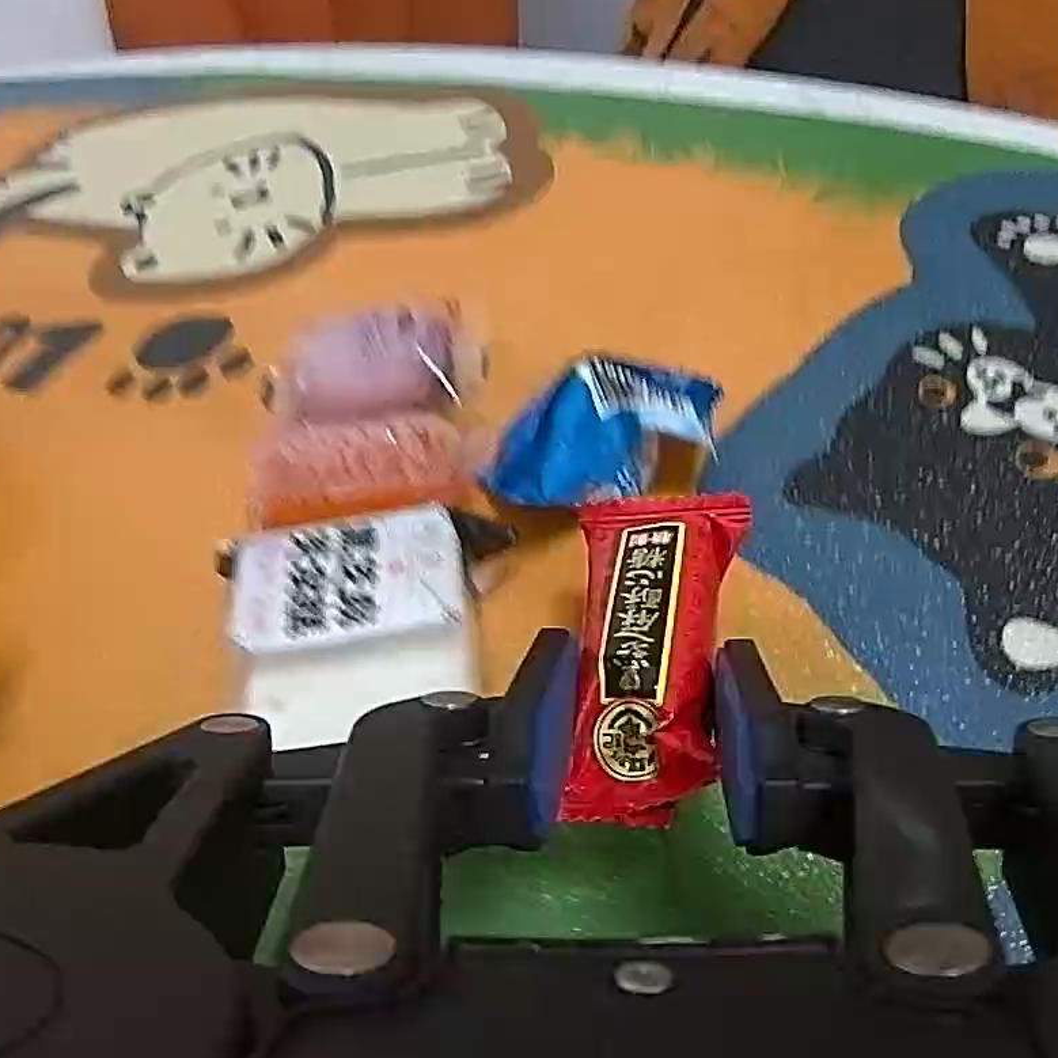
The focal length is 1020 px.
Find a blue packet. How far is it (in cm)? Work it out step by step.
Pixel: (595, 436)
Edge pixels: (501, 435), (712, 435)
Size in the image = 712 - 501 = 211 px
Real size: about 4.8 cm
Distance = focal length * real size / size in the image = 1020 * 4.8 / 211 = 23.2 cm
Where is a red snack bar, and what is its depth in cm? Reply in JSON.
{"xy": [649, 647], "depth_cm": 13.2}
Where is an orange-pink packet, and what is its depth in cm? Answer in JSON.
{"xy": [357, 457], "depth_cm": 23.5}
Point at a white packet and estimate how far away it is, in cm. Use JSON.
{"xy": [357, 606], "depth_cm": 19.2}
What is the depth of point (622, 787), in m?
0.124
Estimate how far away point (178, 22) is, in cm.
98.8
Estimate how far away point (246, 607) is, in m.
0.192
